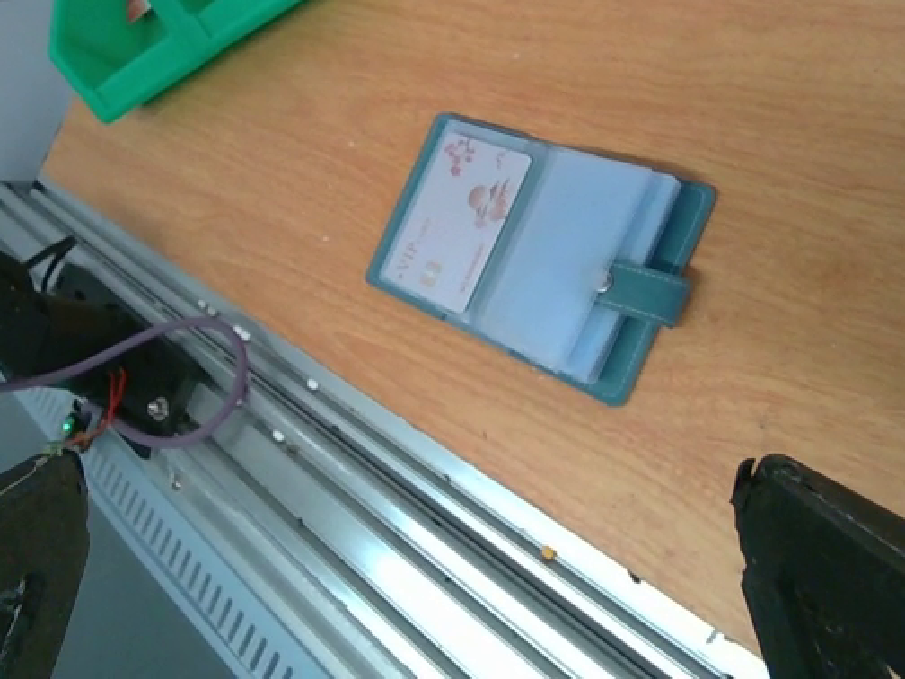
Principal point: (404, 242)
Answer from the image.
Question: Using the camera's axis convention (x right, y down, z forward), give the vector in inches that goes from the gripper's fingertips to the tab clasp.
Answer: (3.8, -0.5, 7.6)

